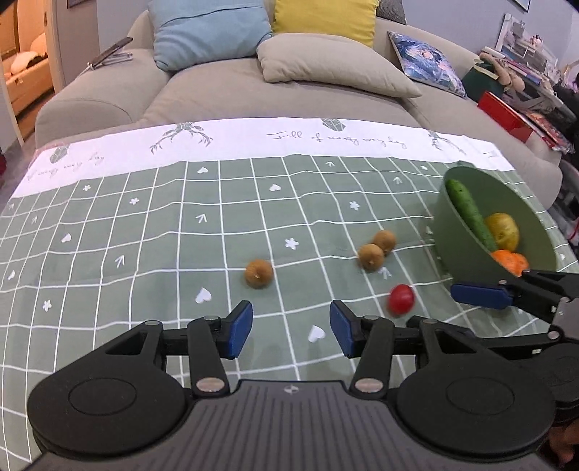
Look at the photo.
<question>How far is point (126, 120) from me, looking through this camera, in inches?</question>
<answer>~19.3 inches</answer>
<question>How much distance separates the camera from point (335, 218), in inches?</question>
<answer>~12.6 inches</answer>
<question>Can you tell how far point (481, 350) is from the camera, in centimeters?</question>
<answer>~6.4 centimeters</answer>
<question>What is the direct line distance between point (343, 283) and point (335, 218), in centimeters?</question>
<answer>~9.0 centimeters</answer>
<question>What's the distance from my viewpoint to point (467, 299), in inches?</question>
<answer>~6.9 inches</answer>
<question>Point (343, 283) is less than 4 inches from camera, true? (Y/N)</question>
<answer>N</answer>
